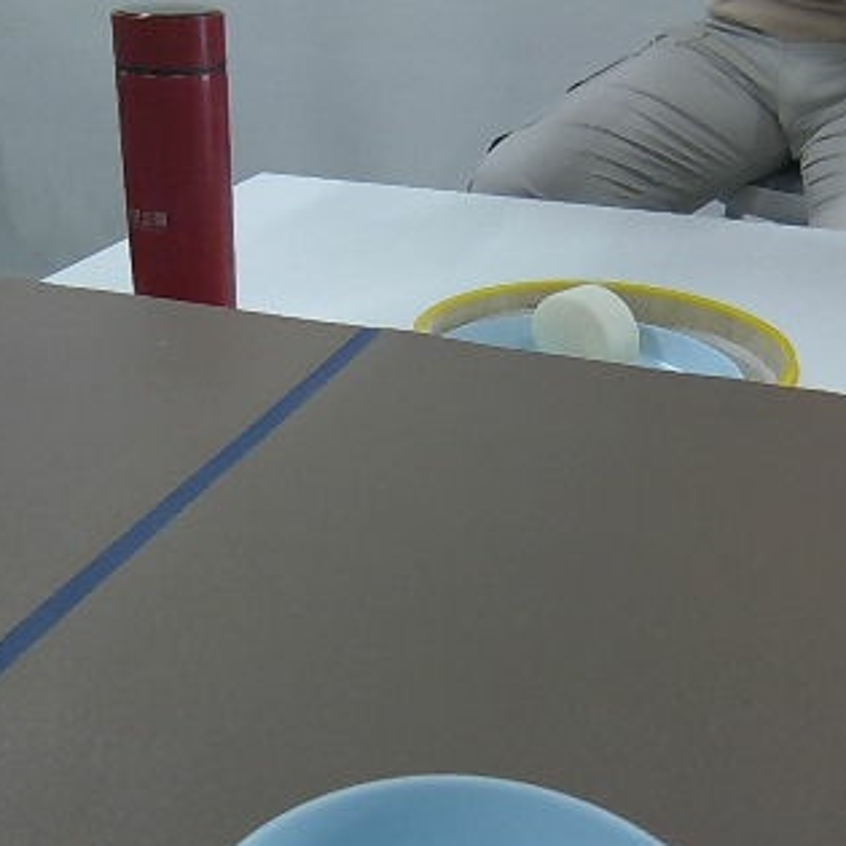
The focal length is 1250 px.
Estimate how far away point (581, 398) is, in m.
0.535
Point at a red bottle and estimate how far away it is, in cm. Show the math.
Location: (170, 49)
Edge pixels: (124, 159), (229, 153)
Size in the image = sqrt((229 - 124)**2 + (159 - 153)**2) = 105 px
True size ~ 6.0 cm
Depth = focal length * true size / size in the image = 1250 * 6.0 / 105 = 71.4 cm
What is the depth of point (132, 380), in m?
0.548
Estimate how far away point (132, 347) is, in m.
0.583
